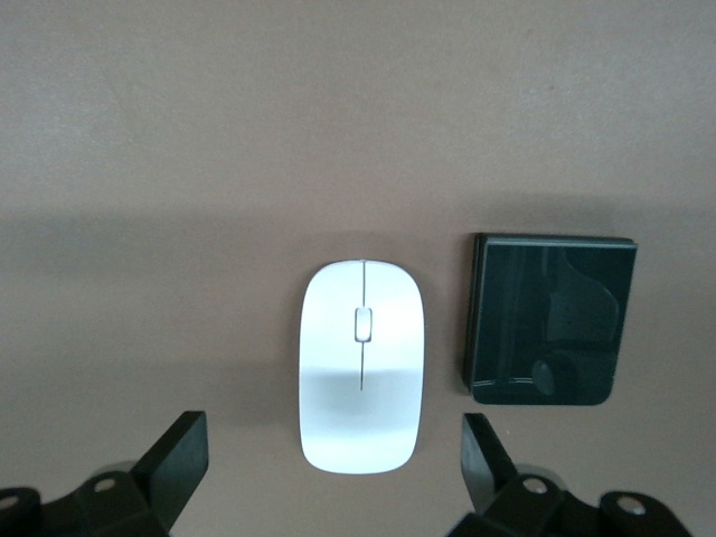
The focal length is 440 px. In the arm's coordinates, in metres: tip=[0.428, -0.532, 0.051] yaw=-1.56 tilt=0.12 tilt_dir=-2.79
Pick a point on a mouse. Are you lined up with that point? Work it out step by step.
Mouse: at (361, 366)
Going straight down, the gripper lands at: (335, 394)
Gap right in the picture: about 0.012 m
Gap up in the picture: about 0.014 m
Picture right, in the arm's axes = (cos(yaw), sin(yaw)) = (cos(-1.56), sin(-1.56)) = (0.011, -1.000)
Picture up, in the arm's axes = (-sin(yaw), cos(yaw)) = (1.000, 0.011)
Move = gap right * picture right + gap up * picture up = 0.012 * (0.011, -1.000) + 0.014 * (1.000, 0.011) = (0.014, -0.012) m
Target = tip + move = (0.428, -0.532) + (0.014, -0.012) = (0.442, -0.544) m
Length of the move = sqrt(0.014^2 + (-0.012)^2) = 0.018 m
Lined up (within 0.02 m)? 0.018 < 0.02, so yes
